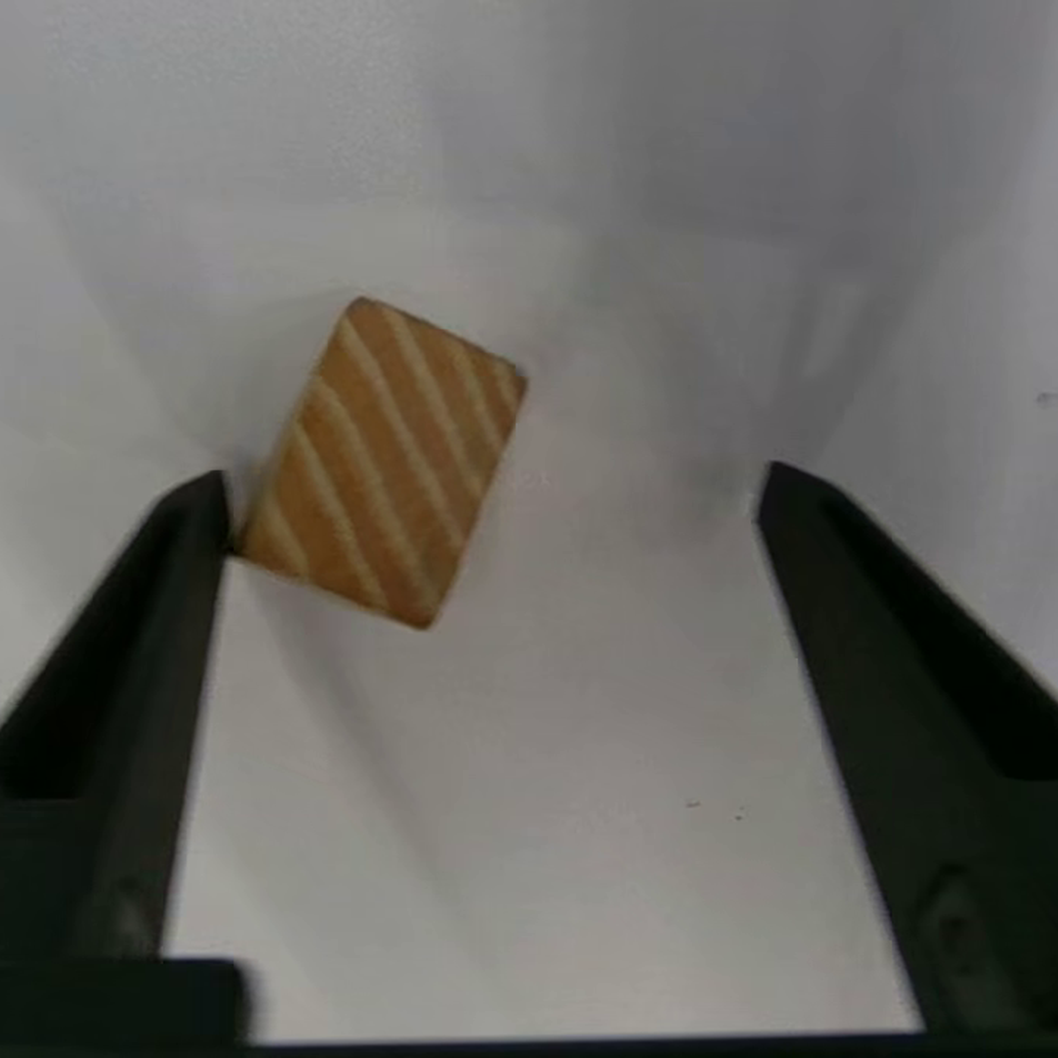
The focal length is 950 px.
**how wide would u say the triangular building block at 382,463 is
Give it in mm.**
26

